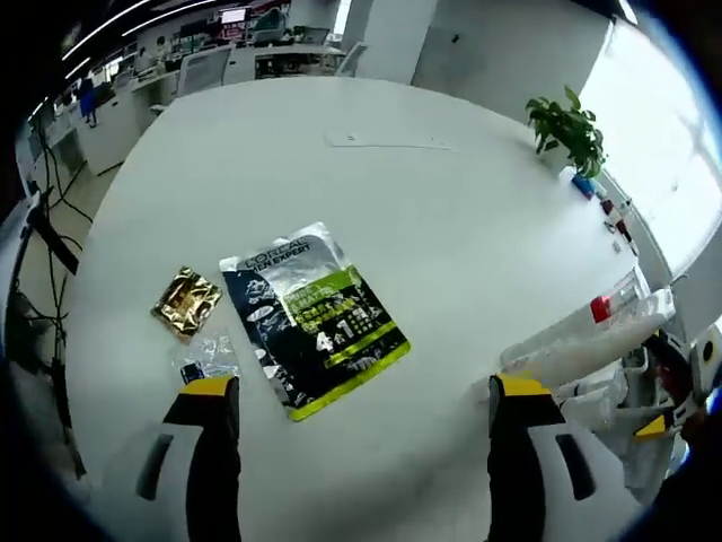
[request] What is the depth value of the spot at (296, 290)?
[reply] About 8.1 inches.
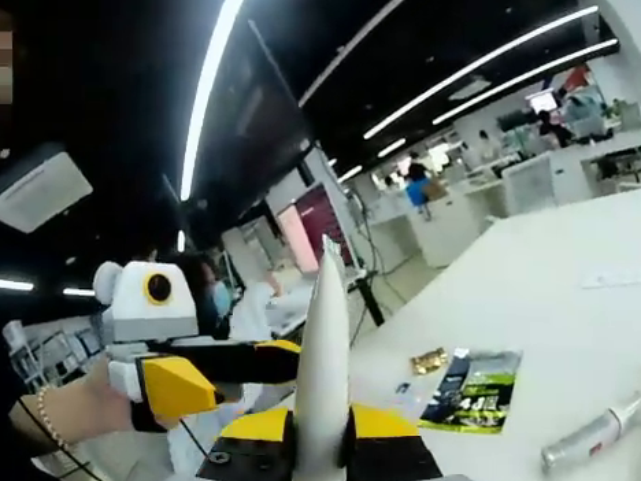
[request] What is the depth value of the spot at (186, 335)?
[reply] About 8.3 inches.
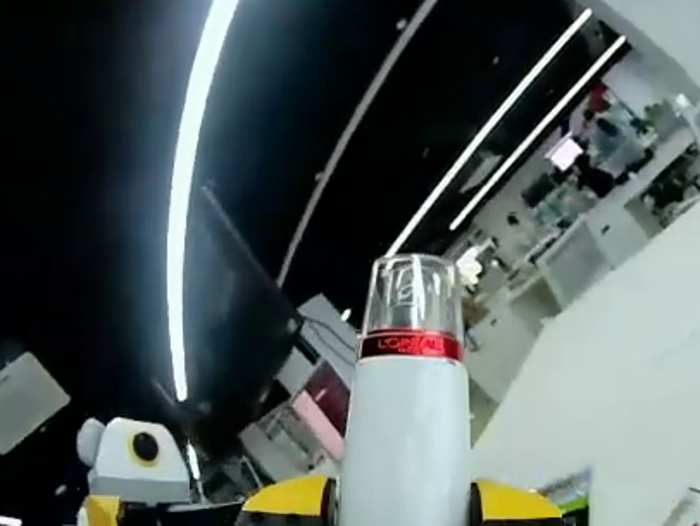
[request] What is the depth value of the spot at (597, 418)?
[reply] About 15.8 inches.
